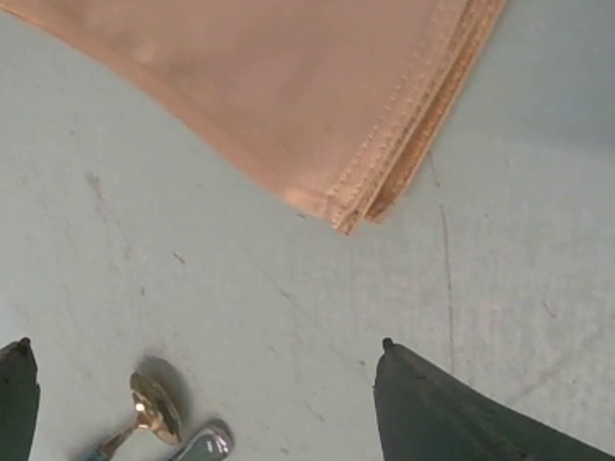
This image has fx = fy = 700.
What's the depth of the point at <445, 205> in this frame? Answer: 196 mm
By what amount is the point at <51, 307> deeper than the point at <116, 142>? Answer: 95 mm
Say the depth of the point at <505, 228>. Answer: 187 mm
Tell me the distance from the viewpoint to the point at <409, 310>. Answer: 216 mm
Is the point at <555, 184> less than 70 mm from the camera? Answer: No
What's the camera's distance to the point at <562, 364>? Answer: 191 mm
